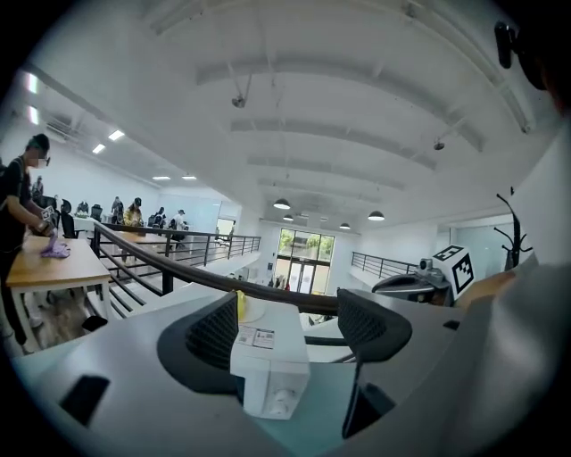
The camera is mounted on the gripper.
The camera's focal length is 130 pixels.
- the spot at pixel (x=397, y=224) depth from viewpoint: 483 cm
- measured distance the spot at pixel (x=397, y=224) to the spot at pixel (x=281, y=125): 575 cm
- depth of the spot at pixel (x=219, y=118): 229 cm
